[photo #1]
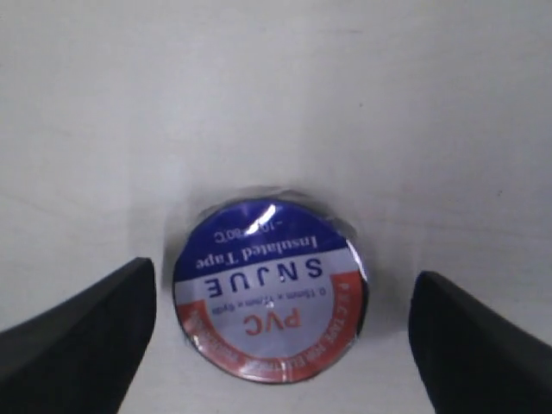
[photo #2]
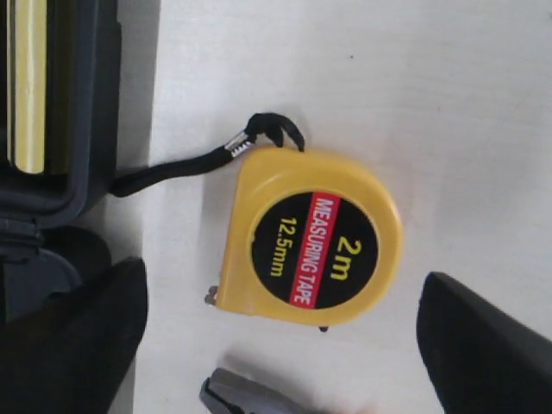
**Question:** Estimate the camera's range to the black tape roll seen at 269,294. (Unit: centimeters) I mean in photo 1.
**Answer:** 11.2 centimeters

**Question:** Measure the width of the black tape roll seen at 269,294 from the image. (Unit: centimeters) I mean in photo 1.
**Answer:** 5.0 centimeters

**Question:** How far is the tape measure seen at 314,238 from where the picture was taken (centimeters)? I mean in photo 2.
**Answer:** 13.5 centimeters

